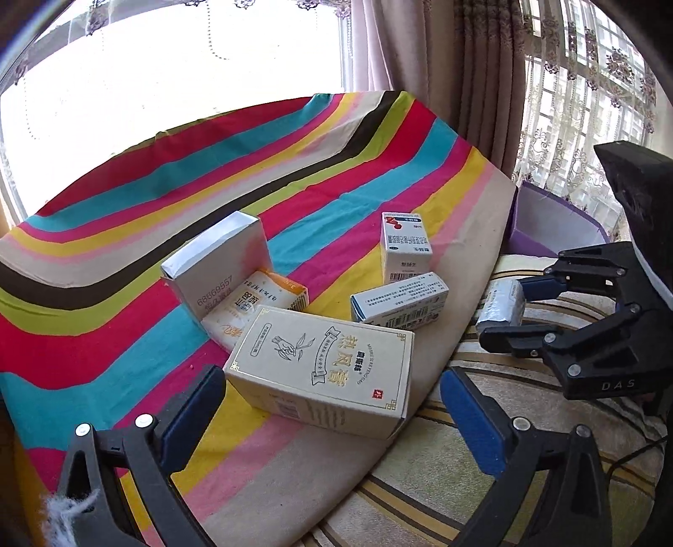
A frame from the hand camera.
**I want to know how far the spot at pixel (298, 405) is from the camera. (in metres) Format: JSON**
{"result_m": 0.127}

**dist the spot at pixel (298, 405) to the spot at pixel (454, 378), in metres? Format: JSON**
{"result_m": 0.079}

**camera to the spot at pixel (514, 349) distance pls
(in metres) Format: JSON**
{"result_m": 0.117}

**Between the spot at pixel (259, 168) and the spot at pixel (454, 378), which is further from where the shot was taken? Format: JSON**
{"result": "spot at pixel (259, 168)"}

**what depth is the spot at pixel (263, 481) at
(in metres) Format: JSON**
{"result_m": 0.123}

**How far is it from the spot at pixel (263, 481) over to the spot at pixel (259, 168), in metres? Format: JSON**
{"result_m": 0.541}

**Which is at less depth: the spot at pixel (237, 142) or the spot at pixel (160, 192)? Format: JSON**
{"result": "spot at pixel (160, 192)"}

